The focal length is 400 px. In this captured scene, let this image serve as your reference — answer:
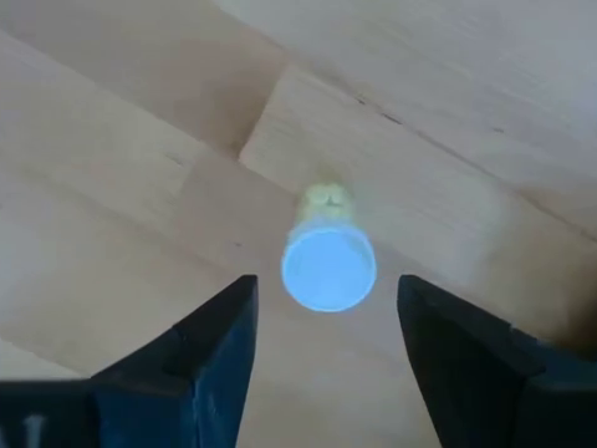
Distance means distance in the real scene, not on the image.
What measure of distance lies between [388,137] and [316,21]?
49mm

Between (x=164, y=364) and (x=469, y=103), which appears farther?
(x=469, y=103)

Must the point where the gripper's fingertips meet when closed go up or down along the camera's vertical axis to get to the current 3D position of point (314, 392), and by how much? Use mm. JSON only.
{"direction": "down", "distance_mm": 65}

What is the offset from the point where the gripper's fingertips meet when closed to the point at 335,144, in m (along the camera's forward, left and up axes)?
(0.046, -0.004, 0.048)

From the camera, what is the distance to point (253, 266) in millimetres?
176

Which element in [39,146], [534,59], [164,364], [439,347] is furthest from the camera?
[39,146]

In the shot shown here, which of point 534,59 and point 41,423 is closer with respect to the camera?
point 41,423

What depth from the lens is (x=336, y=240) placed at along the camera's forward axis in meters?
0.104

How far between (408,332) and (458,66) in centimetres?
9.6

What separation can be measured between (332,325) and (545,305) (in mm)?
92

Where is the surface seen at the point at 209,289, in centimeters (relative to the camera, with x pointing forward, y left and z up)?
(18.2, 4.0, -3.0)

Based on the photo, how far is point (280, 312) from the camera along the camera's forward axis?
0.183m

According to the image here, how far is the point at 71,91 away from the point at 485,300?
192 mm

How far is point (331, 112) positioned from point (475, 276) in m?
0.092

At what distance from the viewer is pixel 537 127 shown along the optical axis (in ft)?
0.479

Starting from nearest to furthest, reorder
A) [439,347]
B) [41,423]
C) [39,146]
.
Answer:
[41,423]
[439,347]
[39,146]

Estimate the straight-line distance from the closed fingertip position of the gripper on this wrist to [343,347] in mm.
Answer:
88

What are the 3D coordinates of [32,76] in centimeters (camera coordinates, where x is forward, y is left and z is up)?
(15.6, 10.5, 5.8)

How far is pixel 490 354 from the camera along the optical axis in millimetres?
66

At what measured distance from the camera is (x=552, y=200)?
6.09 inches

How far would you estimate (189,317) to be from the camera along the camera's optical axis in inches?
3.03

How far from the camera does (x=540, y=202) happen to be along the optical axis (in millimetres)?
155

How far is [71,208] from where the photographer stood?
17.4cm

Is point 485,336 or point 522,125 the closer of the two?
point 485,336

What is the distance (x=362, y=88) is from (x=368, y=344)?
11.2cm

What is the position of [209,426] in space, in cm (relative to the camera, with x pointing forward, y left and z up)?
(6.7, 1.5, -3.4)

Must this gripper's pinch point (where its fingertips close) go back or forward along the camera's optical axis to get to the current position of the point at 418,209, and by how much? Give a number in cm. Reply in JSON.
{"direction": "forward", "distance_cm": 5.1}
